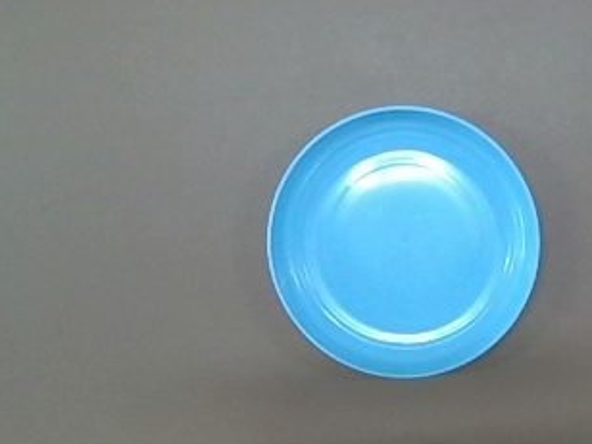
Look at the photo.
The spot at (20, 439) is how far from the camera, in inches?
approx. 24.5 in
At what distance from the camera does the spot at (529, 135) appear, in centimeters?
approx. 54.0 cm
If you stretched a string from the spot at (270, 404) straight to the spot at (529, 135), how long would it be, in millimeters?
approx. 286 mm
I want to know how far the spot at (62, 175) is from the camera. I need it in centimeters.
approx. 60.8 cm
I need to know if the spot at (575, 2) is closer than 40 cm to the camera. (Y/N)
N
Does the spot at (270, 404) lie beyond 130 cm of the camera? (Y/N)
N
